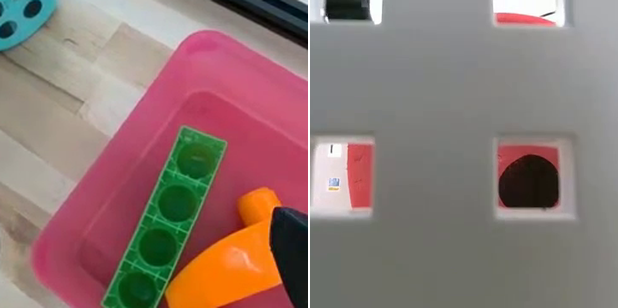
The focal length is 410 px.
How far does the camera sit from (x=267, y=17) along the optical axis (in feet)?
1.069

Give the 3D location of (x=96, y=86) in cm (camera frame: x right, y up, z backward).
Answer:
(-4.7, 5.4, -32.5)

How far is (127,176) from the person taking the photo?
1.006ft

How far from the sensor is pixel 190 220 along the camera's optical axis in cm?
25.8

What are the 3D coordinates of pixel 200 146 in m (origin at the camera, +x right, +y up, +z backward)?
(0.029, 0.005, -0.269)

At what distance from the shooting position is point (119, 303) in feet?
0.814

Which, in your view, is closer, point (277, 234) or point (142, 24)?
point (277, 234)

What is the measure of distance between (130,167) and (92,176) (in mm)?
29

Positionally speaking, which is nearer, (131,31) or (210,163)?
(210,163)

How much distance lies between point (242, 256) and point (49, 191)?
0.148m

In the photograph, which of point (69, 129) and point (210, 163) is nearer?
point (210, 163)

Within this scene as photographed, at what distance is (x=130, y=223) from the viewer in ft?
0.980

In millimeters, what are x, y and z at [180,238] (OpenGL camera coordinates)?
(16, -53, -255)

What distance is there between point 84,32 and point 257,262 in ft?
0.732

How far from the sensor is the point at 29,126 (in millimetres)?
319

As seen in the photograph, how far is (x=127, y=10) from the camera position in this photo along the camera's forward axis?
34.1 cm

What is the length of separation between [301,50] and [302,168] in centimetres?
9.3

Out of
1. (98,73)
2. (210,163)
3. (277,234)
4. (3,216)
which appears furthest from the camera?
(98,73)

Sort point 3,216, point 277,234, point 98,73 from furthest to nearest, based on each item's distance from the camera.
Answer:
point 98,73, point 3,216, point 277,234

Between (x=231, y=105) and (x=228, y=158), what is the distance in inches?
1.64

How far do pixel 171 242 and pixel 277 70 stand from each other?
0.421 feet

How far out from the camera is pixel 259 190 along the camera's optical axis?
0.272m

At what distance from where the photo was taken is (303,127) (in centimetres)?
30.7
